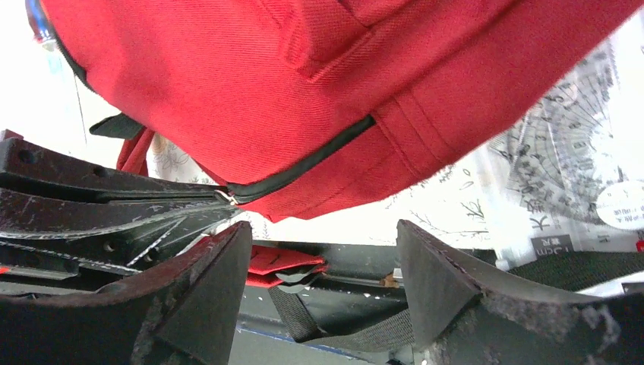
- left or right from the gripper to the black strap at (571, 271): Right.
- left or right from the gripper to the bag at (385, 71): Right.
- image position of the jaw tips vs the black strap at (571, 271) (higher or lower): Higher.
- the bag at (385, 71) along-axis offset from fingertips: 4.5 centimetres.
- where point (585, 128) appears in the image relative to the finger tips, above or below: Above.
